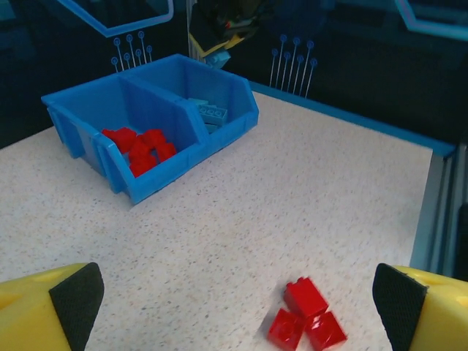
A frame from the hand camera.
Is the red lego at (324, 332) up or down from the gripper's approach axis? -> down
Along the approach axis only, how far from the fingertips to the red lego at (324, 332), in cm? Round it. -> 12
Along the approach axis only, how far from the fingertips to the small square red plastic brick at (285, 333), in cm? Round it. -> 12
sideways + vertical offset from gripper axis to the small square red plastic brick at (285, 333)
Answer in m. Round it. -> right: 0.05 / down: 0.21
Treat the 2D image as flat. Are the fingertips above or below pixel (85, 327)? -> Above.
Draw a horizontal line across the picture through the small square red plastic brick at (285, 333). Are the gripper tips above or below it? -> Above.
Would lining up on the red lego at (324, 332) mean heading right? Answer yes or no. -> Yes.
